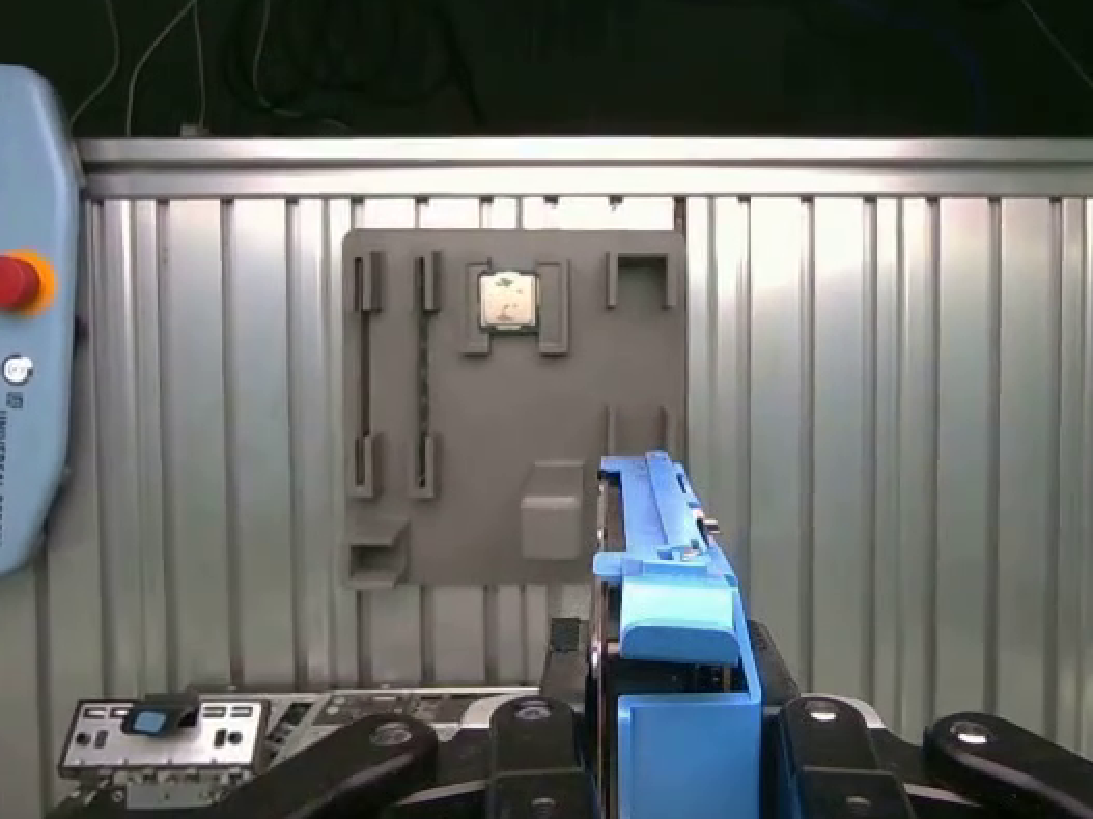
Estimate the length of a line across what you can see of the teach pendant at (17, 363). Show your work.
True size ≈ 28.8 cm
Endpoints: (17, 67), (17, 567)
Size in the image = 567 - 67 = 500 px
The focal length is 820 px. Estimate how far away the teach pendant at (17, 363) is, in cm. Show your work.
Depth = focal length · true size / size in the image = 820 · 28.8 / 500 = 47.2 cm
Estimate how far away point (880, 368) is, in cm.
51.8
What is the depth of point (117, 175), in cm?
49.9
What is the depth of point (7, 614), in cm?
50.5
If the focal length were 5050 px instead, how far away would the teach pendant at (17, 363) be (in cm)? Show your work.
Depth = focal length · true size / size in the image = 5050 · 28.8 / 500 = 290.9 cm
